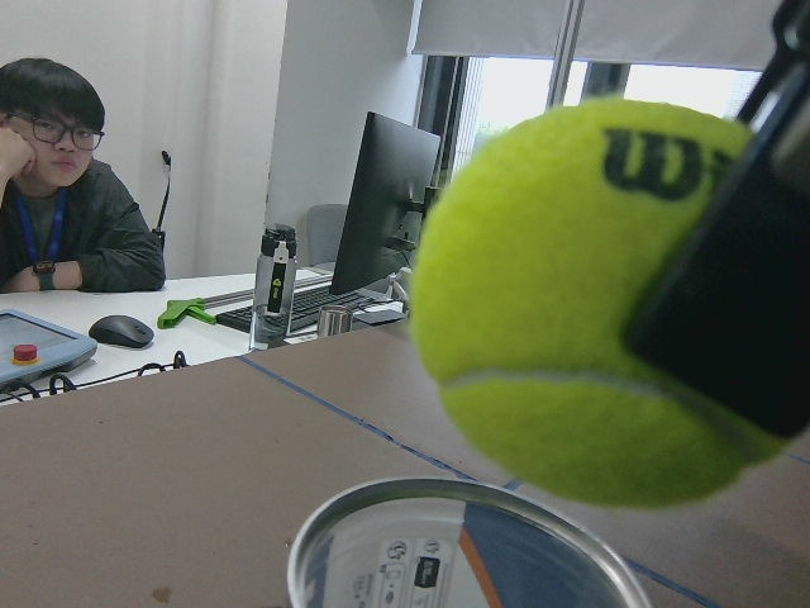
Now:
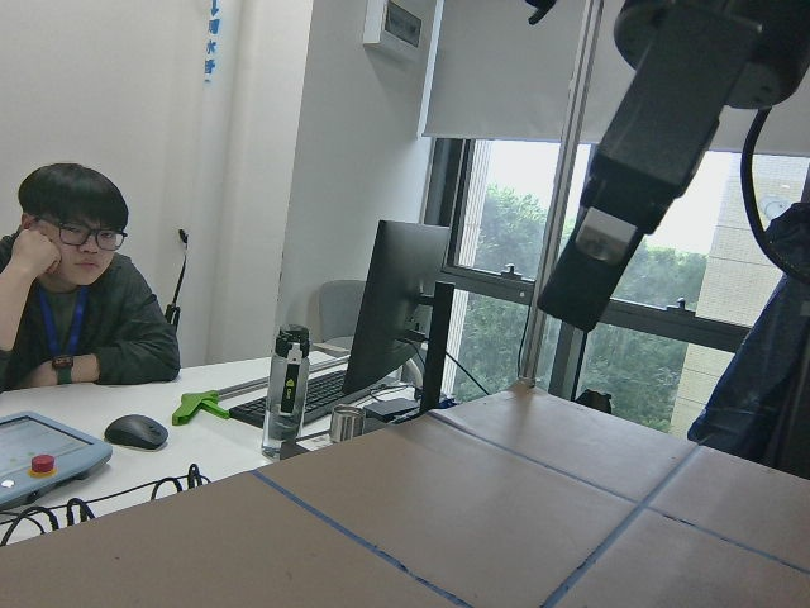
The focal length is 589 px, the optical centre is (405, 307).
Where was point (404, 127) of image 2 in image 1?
[393, 44]
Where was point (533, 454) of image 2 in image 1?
hidden
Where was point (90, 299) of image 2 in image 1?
[69, 206]
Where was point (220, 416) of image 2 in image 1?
[207, 321]
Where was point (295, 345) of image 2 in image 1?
[281, 243]
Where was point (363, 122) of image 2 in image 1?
[351, 37]
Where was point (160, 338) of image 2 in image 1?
[144, 247]
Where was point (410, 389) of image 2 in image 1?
[398, 303]
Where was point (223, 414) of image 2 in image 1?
[209, 320]
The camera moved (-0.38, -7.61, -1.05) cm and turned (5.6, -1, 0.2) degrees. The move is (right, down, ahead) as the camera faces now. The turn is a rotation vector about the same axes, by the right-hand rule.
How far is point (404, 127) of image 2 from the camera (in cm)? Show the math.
Same point in image 1: (393, 44)
Lens distortion: small
Without the rotation = (393, 44) rotated by (-5.6, 1, -0.2) degrees = (403, 110)
Disparity in y = 110 - 127 = -17 px
Pixels from centre = 110 - 307 = -197 px
Depth = (focal length * move down - pixels from centre * move ahead) / disparity = (589 * (-7.61) - (-197) * (-1.05)) / (-17) = (-4482.29 - 206.85) / (-17) = -4689.14 / (-17) = 275.8 cm
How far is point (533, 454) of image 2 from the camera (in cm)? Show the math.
Same point in image 1: hidden, so can't triangulate
Estimated depth ≈ 99.2 cm
